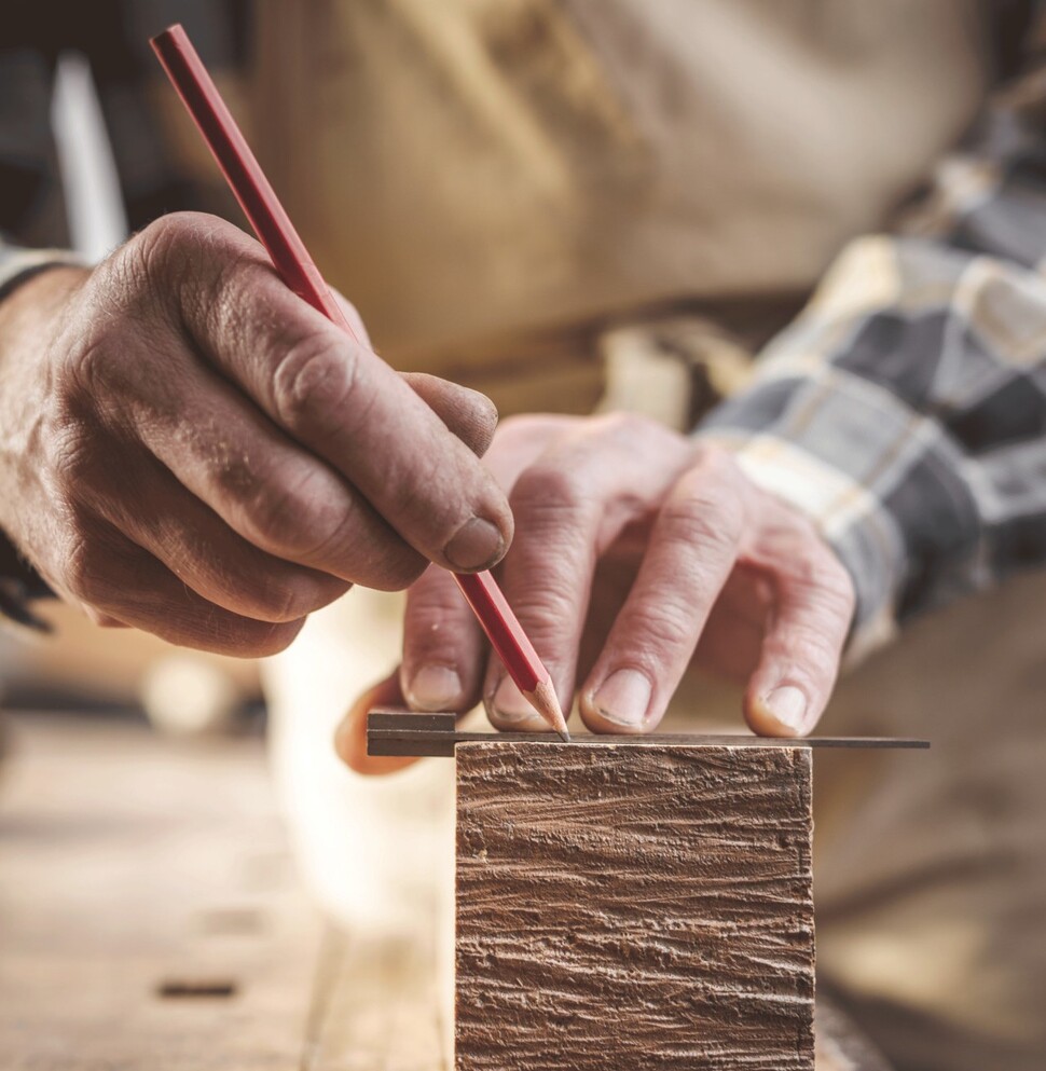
The actual length of the red pencil near x=324, y=300 is close to 16 cm.
